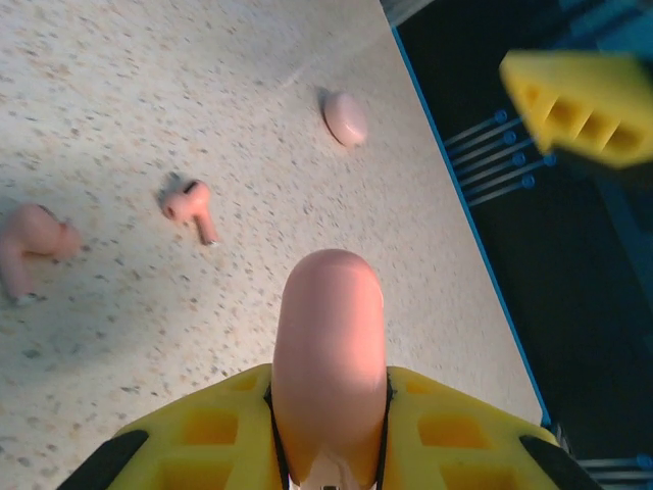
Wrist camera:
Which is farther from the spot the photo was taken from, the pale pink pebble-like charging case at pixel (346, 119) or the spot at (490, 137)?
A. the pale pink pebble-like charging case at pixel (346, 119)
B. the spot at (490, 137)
B
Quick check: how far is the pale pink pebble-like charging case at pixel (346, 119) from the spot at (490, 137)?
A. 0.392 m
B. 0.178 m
A
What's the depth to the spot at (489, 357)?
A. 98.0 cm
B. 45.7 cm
B
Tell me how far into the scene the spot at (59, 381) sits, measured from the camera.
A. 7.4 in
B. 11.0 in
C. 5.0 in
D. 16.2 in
C
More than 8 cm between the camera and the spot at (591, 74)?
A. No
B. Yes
B
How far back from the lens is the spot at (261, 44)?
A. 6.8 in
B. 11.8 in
B
